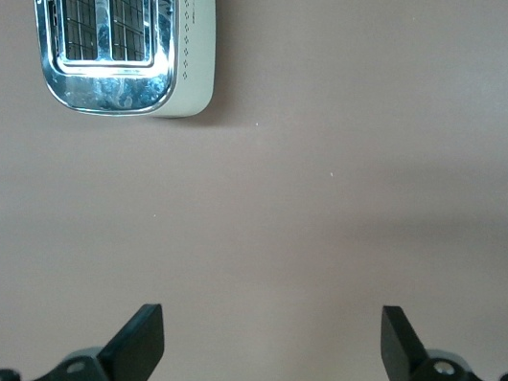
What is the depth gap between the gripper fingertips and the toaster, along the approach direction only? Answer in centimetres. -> 29.1 cm
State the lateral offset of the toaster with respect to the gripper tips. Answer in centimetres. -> 18.8 cm left
